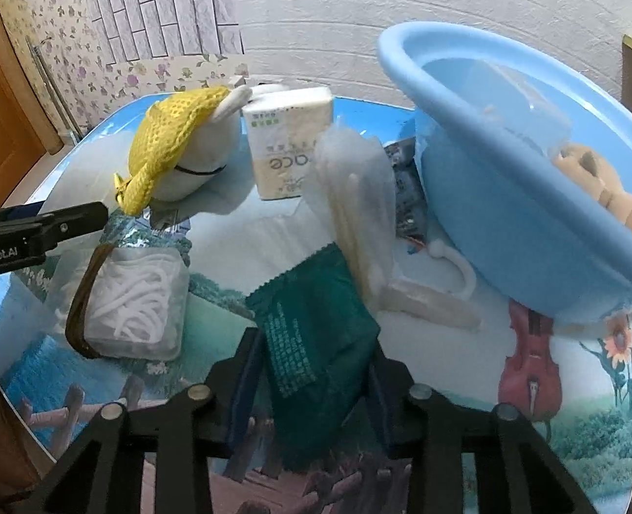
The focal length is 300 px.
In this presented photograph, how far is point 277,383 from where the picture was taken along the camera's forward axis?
105 mm

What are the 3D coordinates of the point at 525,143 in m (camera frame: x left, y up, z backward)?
(-0.057, 0.031, -0.063)

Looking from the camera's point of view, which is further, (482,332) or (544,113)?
(544,113)

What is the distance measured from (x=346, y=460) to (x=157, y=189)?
17.3 centimetres

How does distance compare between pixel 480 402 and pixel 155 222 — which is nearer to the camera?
pixel 480 402

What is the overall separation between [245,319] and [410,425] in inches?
3.73

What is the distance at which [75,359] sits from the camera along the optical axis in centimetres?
12.4

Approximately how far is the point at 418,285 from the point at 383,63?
0.317 feet

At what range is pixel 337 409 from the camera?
3.85 inches

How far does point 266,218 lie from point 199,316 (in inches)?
2.75

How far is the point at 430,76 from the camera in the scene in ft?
0.280

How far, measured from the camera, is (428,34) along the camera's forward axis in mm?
151

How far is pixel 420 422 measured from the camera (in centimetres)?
6.8

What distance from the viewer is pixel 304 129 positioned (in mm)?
146

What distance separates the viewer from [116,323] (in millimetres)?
114

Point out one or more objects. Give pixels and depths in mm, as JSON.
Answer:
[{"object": "green foil packet", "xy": [313, 332], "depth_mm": 110}, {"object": "blue basin", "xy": [532, 230], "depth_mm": 84}, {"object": "cotton swab bag", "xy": [352, 191], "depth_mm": 113}]

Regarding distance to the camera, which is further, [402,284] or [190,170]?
[190,170]

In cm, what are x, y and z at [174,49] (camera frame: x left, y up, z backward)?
(42.6, 63.2, -67.3)
